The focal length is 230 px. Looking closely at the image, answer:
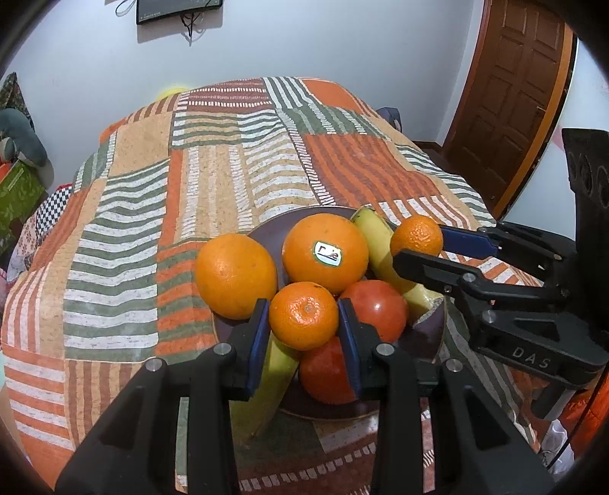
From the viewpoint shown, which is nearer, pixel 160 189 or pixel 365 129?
pixel 160 189

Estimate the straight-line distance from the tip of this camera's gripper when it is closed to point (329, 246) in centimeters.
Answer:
4.6

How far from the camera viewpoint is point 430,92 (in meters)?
1.368

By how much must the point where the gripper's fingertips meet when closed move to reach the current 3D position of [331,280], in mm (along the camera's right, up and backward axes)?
(18, 11, -26)

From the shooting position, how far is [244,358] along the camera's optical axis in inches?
2.95

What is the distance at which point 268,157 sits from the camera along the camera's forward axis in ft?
1.012

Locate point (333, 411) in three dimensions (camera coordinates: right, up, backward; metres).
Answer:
(0.019, -0.110, -0.126)

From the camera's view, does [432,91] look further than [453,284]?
Yes

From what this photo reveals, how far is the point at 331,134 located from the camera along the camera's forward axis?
368 mm

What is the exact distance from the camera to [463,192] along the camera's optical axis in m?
0.326

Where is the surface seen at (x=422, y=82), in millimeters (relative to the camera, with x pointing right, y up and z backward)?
(879, 1220, -1277)

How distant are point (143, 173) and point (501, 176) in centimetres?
208.2

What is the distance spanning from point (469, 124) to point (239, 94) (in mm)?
1945

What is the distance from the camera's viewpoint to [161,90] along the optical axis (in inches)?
31.25

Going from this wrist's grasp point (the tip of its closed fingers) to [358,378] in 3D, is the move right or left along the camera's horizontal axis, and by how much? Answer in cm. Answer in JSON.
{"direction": "right", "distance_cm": 1.8}

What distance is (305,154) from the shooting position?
0.323m

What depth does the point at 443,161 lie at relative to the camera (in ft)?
5.765

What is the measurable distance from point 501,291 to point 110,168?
48.6cm

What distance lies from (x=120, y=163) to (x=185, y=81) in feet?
2.926

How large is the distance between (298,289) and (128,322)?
17.8cm

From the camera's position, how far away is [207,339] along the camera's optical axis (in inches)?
6.19

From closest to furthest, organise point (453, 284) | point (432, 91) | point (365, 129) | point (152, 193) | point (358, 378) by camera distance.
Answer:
point (358, 378), point (453, 284), point (152, 193), point (365, 129), point (432, 91)

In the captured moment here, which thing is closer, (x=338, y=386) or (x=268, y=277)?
(x=338, y=386)

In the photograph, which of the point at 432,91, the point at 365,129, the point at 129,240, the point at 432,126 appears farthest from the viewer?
the point at 432,126

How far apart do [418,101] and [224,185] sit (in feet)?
5.955

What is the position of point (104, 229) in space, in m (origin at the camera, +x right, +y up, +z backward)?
(-0.252, 0.020, -0.212)

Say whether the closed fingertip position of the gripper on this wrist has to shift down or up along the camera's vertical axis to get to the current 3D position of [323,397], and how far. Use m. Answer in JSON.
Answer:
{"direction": "down", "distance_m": 0.056}
